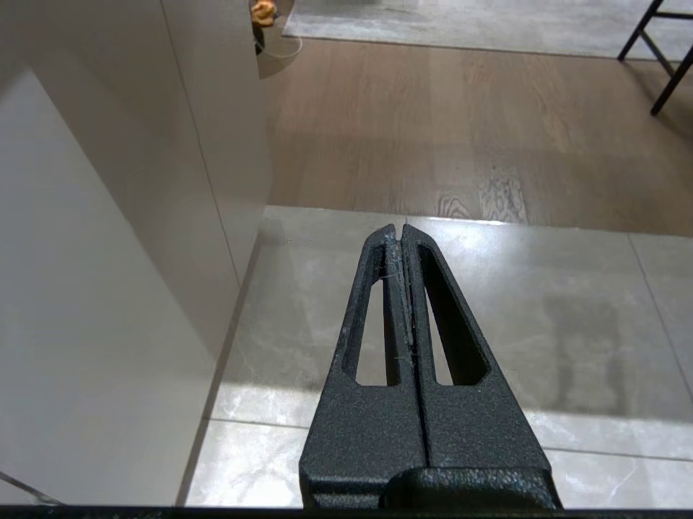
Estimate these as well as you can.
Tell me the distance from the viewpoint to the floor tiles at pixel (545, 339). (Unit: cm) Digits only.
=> 105.0
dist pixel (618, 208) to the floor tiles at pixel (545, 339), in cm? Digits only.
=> 55.8
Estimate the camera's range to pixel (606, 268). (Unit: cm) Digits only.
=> 119.0
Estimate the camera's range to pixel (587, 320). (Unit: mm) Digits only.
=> 1083
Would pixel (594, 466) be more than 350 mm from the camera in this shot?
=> yes
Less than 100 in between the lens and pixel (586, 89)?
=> yes
